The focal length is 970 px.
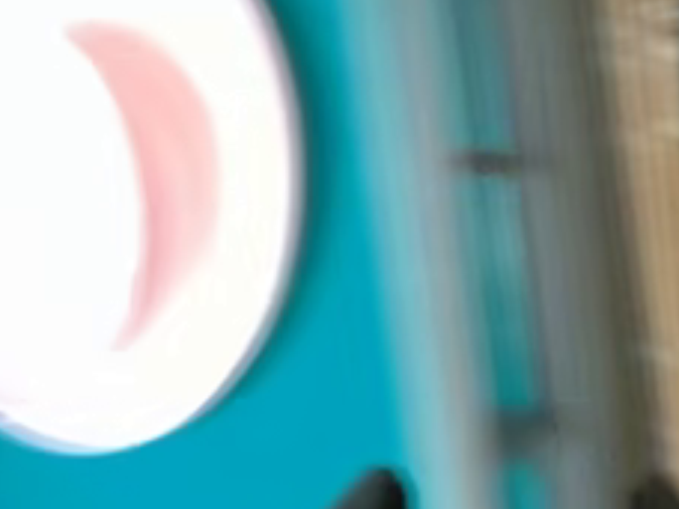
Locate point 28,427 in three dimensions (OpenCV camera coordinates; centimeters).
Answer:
(-10.2, 5.7, 35.3)

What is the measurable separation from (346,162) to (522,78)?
0.365 ft

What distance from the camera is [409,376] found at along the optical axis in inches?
11.16

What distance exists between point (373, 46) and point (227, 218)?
0.07m

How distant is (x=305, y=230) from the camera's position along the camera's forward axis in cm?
30.0

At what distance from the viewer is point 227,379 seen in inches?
12.31

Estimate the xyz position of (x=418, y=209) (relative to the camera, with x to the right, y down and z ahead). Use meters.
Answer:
(0.014, -0.008, 0.161)

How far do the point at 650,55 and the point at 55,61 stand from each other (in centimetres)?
16.9

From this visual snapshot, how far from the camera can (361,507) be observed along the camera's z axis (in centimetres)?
8.7

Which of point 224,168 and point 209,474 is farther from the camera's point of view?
point 209,474

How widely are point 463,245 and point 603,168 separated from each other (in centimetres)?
5.7

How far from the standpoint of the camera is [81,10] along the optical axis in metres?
0.34

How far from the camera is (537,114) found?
0.18 m

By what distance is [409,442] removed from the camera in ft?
0.94

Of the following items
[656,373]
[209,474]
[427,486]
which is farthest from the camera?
[209,474]

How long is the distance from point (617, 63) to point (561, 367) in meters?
0.07

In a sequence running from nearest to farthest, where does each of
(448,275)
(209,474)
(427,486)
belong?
(448,275)
(427,486)
(209,474)

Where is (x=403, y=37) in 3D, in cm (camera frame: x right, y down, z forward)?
(1.1, -3.6, 15.8)

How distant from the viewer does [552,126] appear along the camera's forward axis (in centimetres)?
18.8

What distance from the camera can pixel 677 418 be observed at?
0.722 ft

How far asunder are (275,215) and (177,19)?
0.07 m

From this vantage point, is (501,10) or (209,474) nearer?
(501,10)
